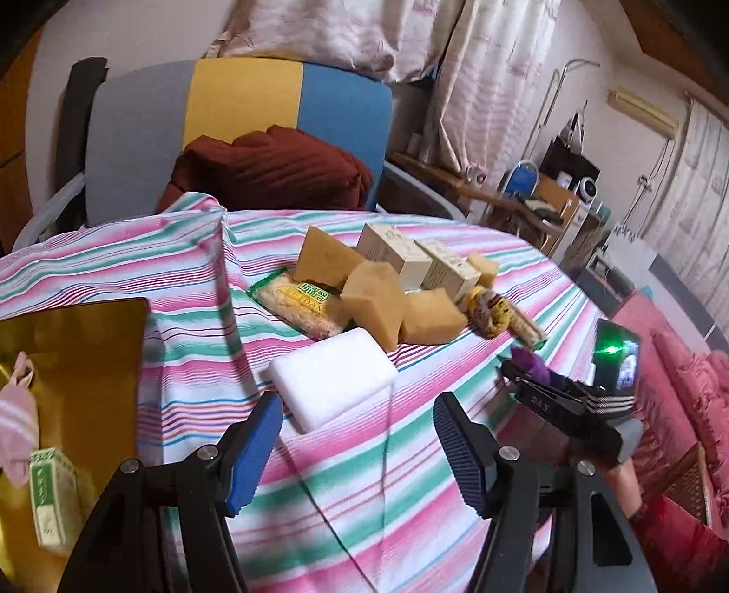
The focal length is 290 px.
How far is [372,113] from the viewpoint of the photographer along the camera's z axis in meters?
0.93

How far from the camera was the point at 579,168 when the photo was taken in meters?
1.74

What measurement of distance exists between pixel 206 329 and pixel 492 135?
64.46 inches

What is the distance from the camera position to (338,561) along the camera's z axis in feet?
0.38

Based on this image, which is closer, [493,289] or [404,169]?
[493,289]

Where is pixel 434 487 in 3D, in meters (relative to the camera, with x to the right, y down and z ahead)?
(0.053, 0.140, 0.173)

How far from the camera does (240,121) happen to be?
725 mm

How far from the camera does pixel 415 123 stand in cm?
126.5

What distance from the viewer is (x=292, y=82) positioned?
743mm

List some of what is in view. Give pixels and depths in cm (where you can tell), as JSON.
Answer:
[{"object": "small green-and-white box", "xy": [53, 497]}, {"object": "maroon cushion", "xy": [276, 171], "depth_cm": 56.2}, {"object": "white block", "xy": [334, 383], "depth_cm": 19.7}, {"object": "pink sock", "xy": [16, 427]}]

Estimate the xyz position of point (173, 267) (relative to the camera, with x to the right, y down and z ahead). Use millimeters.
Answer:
(-223, -39, 281)

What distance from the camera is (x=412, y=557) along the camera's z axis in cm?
12.7

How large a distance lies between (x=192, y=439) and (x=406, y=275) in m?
0.29

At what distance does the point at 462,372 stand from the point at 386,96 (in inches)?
42.47

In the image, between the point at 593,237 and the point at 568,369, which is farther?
the point at 593,237

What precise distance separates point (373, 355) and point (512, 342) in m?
0.23

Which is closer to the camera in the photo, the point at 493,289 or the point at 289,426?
the point at 289,426

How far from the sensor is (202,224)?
1.086 feet
